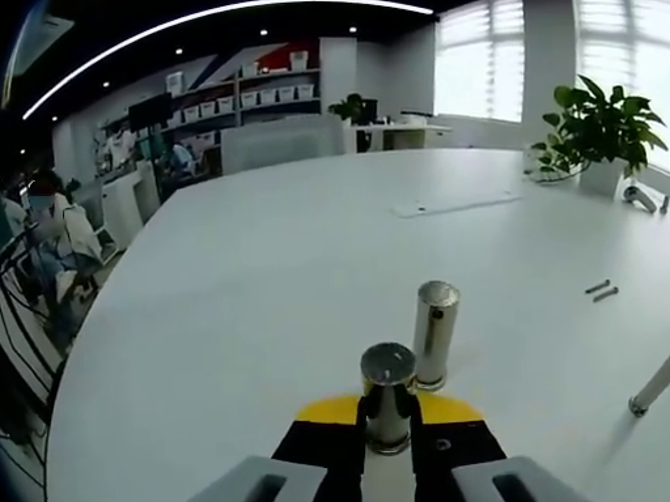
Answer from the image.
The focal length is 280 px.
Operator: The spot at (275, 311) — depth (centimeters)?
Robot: 21.7 centimeters
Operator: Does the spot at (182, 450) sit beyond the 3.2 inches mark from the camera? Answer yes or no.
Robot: yes
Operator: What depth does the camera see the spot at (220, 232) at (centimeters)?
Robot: 38.8 centimeters
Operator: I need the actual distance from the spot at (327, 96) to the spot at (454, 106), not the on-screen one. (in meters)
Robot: 2.236 meters
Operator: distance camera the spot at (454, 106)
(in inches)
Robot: 124.2 inches
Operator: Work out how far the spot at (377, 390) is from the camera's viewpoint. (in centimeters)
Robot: 8.6 centimeters
